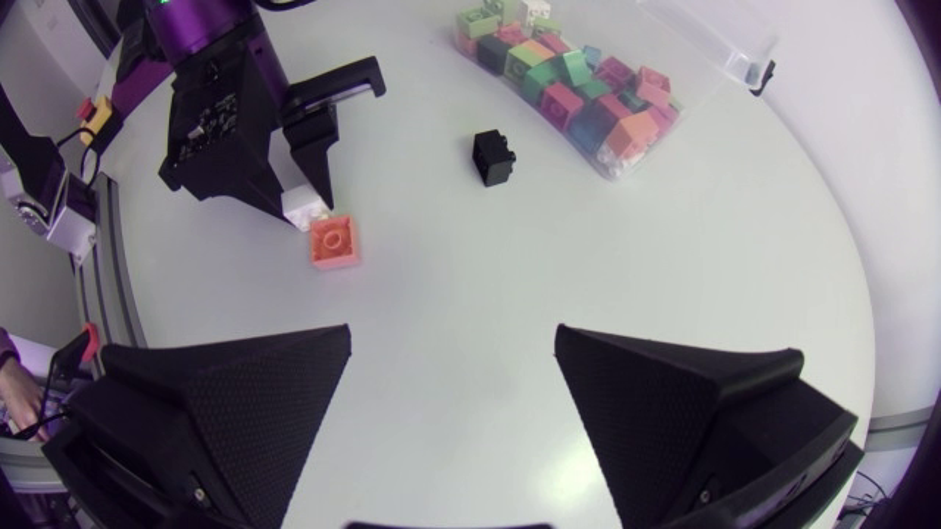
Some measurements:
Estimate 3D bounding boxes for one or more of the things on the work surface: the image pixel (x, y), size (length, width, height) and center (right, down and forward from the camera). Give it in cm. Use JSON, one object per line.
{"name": "pink toy brick", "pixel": [334, 241], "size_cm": [3.6, 3.4, 2.4], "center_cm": [-9.6, -1.3, 22.9]}
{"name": "black toy brick", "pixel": [493, 159], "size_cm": [3.4, 2.5, 3.2], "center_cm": [1.7, -7.9, 25.1]}

